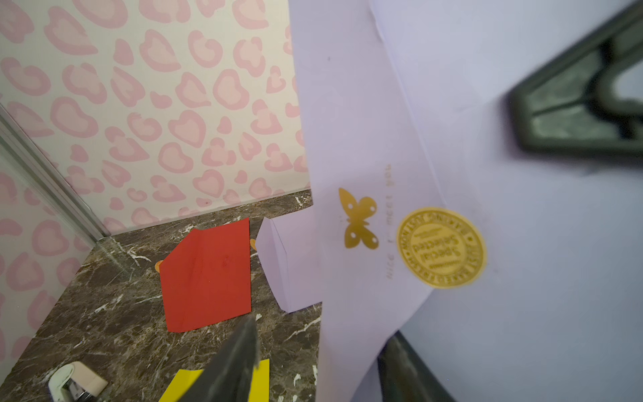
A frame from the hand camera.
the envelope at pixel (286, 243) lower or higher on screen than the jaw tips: higher
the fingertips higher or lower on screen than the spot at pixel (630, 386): higher
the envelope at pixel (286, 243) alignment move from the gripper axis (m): left by 0.056, then down by 0.194
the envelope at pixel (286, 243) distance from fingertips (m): 0.372
